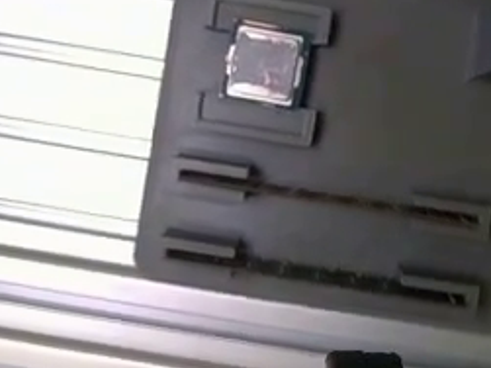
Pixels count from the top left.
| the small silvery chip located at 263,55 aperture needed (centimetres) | 3 |
